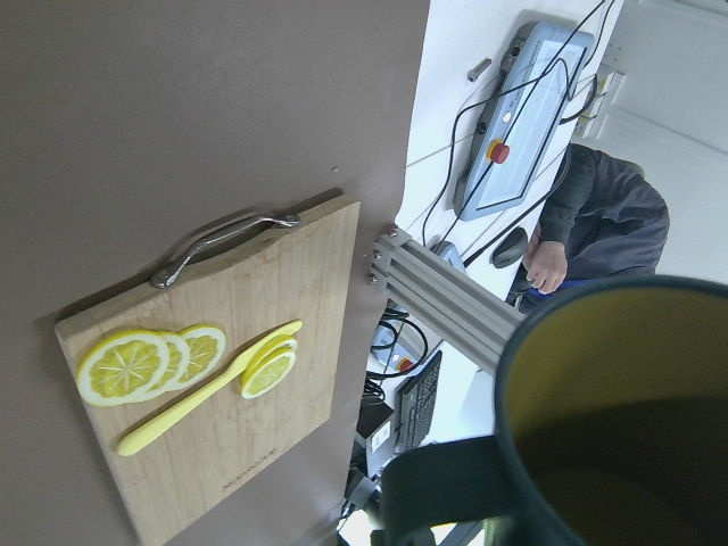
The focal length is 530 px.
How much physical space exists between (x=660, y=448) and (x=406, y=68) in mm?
341

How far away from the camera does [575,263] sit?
4.664ft

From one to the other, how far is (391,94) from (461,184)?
41.3cm

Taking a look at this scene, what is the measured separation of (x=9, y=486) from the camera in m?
0.354

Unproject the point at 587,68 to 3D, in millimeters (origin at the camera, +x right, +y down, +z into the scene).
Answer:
(394, -367, 934)

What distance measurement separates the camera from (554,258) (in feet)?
4.220

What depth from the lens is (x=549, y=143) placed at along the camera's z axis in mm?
923

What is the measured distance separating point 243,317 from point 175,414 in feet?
0.293

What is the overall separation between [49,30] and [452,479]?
242 mm

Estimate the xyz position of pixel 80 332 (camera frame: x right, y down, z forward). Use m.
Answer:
(-0.164, 0.033, 0.305)

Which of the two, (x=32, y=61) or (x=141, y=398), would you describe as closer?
(x=32, y=61)

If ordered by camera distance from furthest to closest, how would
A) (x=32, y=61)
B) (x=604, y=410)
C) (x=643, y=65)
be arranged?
(x=643, y=65), (x=32, y=61), (x=604, y=410)

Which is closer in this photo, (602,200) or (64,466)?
(64,466)

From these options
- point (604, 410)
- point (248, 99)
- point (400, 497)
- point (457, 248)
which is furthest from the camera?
point (457, 248)

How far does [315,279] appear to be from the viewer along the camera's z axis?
454mm

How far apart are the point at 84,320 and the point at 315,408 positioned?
1.112ft

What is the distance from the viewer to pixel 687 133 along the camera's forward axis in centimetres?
202.0

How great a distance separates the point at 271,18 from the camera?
0.991ft

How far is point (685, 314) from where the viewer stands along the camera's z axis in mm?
128

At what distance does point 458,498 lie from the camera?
0.106 meters

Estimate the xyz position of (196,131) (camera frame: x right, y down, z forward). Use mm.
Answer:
(-98, -84, 307)

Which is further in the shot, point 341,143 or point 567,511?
point 341,143

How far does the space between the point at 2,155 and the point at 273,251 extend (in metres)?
0.185
